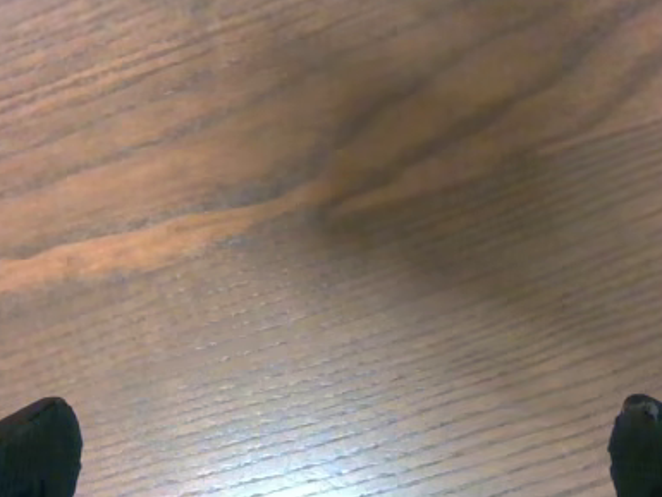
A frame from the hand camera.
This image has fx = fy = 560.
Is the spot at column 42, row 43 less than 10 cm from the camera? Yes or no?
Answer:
No
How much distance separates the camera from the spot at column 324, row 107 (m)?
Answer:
0.209 m
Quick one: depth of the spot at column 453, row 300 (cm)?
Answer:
19.4 cm
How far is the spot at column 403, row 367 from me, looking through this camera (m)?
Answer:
0.194 m
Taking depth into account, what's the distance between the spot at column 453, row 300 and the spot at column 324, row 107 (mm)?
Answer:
85 mm
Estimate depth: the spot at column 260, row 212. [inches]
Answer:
8.2 in
